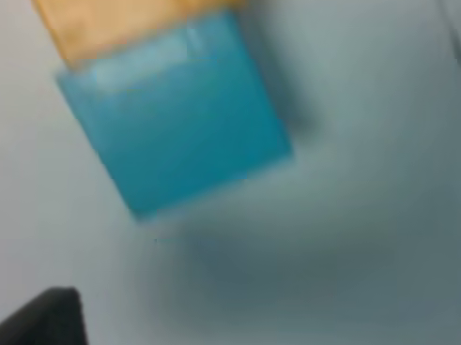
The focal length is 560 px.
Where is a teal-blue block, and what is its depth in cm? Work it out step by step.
Location: (176, 114)
Opposite edges: (95, 148), (262, 82)
Apparent size = √((262 − 95)² + (148 − 82)²) = 180 px
True size ≈ 4.1 cm
Depth = focal length × true size / apparent size = 560 × 4.1 / 180 = 12.8 cm
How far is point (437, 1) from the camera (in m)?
0.159
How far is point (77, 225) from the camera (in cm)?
16.9
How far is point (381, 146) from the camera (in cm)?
16.8
